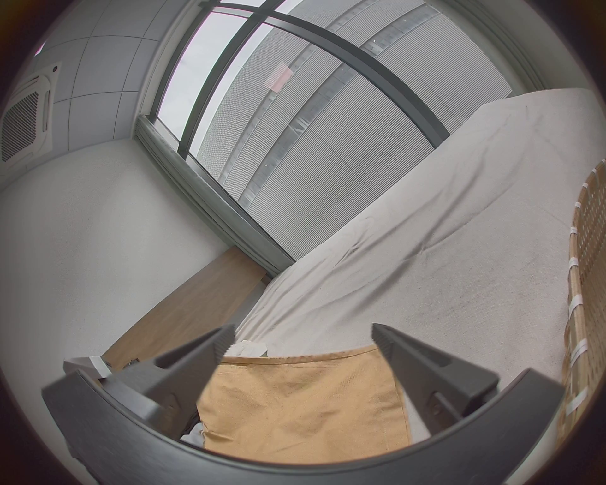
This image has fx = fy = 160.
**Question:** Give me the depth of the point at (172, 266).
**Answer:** 100.7 centimetres

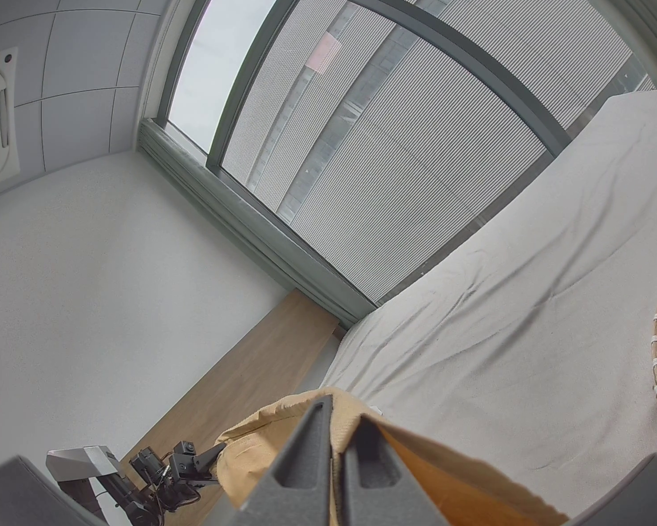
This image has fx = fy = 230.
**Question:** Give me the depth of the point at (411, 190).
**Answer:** 114.0 centimetres

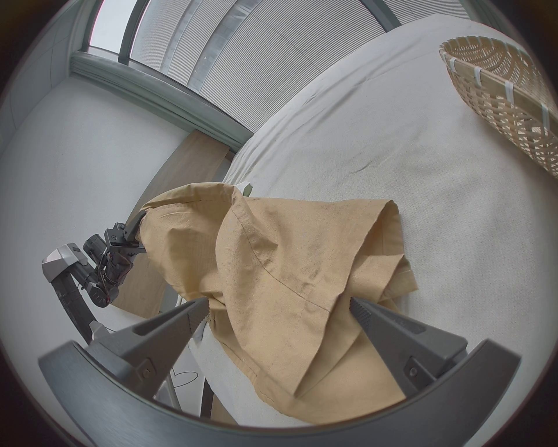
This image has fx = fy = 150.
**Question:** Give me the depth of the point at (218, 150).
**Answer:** 125.3 centimetres

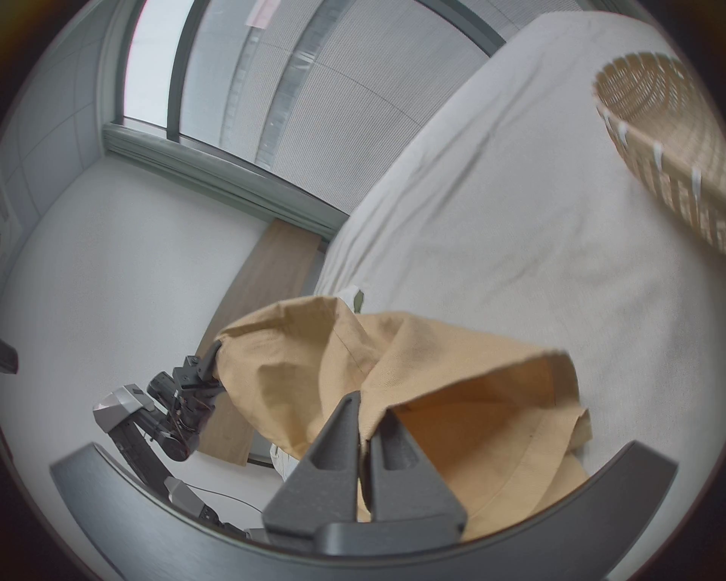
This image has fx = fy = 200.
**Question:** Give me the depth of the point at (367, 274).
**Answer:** 57.3 centimetres

